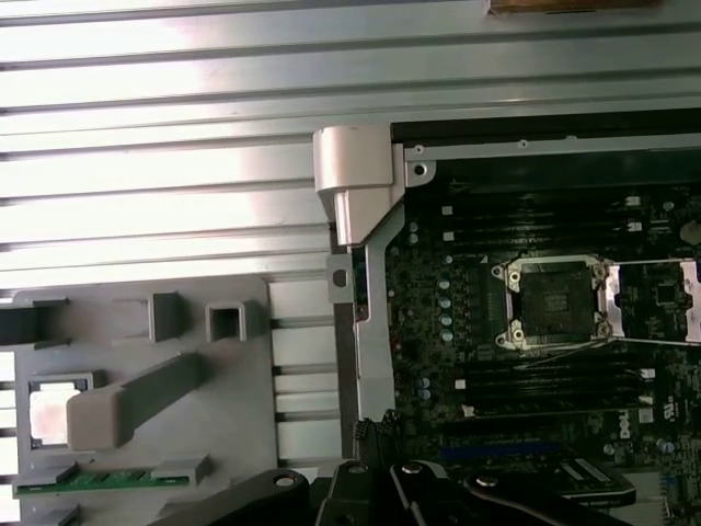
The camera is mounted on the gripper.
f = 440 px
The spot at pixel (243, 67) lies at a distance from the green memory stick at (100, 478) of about 36.4 cm.
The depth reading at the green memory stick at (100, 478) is 34.8 cm.
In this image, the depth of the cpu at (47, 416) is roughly 34.8 cm.
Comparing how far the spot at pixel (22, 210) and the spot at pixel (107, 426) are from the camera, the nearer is the spot at pixel (107, 426).
